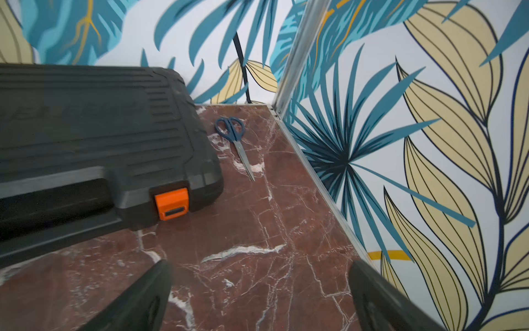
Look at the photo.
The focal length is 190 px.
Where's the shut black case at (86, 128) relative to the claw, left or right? left
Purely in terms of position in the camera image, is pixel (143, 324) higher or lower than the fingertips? lower
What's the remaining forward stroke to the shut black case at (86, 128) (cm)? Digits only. 16.7
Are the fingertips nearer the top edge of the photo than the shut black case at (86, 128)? no
